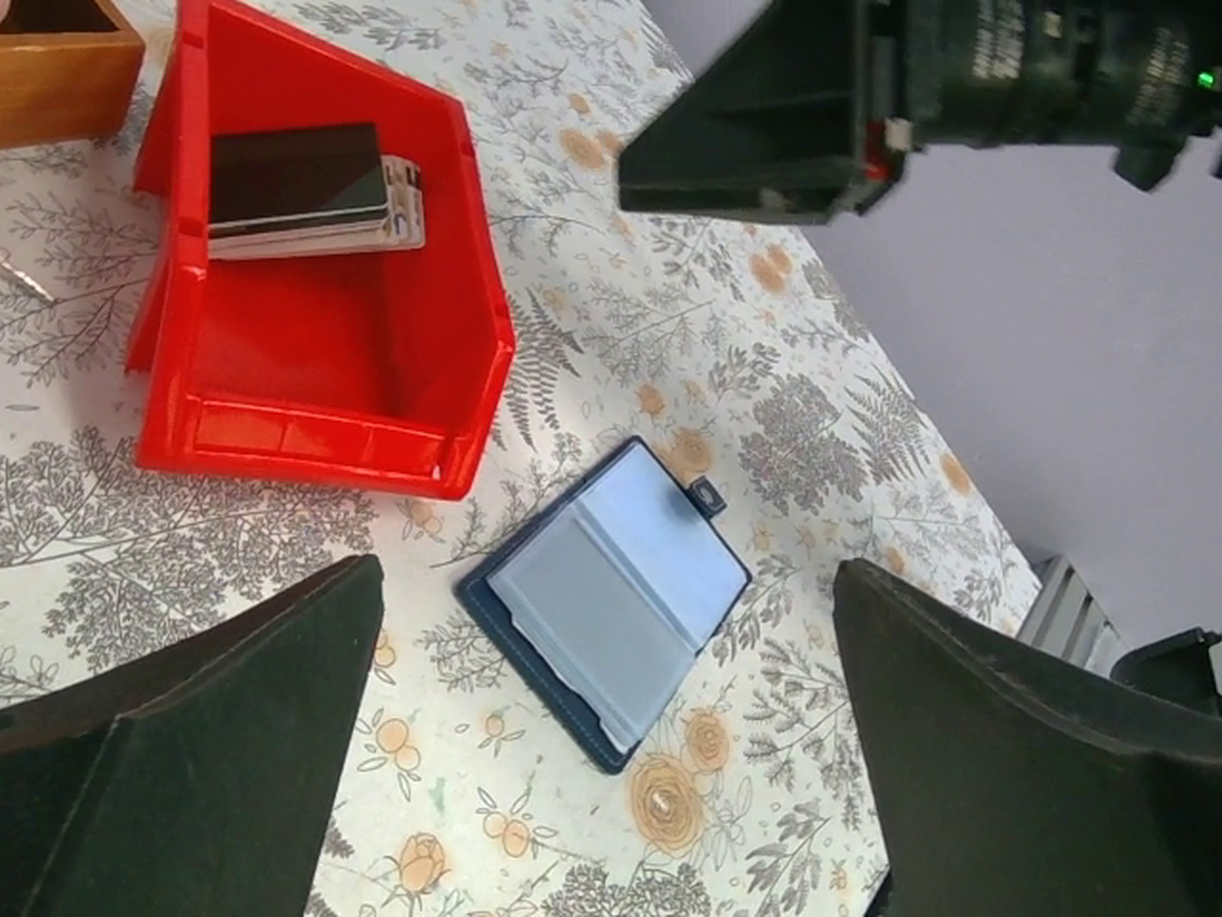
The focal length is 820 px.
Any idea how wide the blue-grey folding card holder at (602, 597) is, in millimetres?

101 mm

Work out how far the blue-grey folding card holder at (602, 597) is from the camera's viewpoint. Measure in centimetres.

37.3 cm

